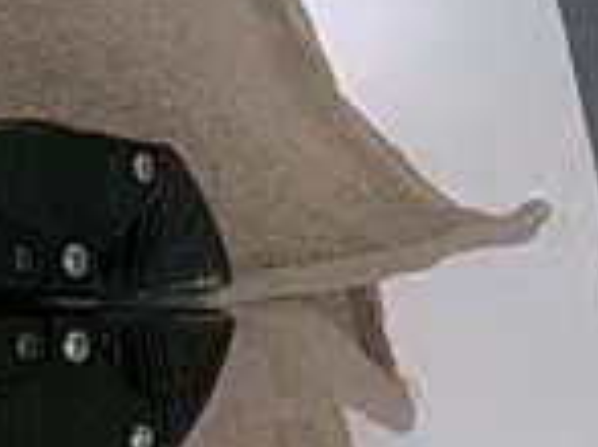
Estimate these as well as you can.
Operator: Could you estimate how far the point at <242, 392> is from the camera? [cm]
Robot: 34.7 cm
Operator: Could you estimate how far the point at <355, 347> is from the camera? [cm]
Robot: 35.8 cm
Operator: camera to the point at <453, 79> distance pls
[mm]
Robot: 471 mm
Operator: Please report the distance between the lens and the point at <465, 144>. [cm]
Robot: 46.0 cm
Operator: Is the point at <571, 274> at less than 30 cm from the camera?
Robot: no
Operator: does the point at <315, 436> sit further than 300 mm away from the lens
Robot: yes
